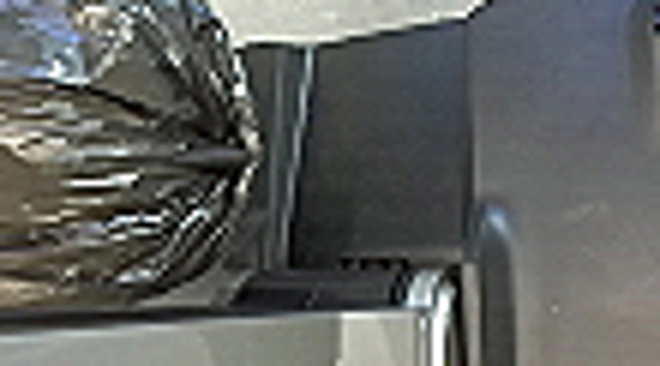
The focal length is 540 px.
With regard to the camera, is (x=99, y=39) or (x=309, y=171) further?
(x=309, y=171)

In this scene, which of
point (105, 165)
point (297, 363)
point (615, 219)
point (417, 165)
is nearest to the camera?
point (297, 363)

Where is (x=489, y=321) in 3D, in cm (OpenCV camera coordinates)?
(11.1, 9.7, 37.0)

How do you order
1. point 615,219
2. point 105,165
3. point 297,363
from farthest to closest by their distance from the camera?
point 615,219, point 105,165, point 297,363

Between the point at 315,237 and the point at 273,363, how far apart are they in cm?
27.5

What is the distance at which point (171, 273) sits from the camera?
0.317m

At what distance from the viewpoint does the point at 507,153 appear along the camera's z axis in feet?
1.299

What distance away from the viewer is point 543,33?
40.7cm

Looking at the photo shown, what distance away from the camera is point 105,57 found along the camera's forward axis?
0.938 feet

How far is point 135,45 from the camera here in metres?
0.295

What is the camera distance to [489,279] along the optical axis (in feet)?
1.233

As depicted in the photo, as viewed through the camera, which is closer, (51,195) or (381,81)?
(51,195)

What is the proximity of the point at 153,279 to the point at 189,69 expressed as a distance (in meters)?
0.119

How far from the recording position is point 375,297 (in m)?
0.359

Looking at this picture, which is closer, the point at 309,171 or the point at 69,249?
the point at 69,249

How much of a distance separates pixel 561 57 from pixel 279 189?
0.273 meters

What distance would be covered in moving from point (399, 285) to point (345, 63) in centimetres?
26.3

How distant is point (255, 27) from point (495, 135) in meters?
0.556

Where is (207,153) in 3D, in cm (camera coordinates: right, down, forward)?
(-7.0, -1.7, 32.2)

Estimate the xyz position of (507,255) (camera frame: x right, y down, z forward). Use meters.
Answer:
(0.127, 0.052, 0.378)

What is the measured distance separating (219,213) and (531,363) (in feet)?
0.754

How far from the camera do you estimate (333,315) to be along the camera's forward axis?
265 millimetres

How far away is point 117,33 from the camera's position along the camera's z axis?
29.0 centimetres
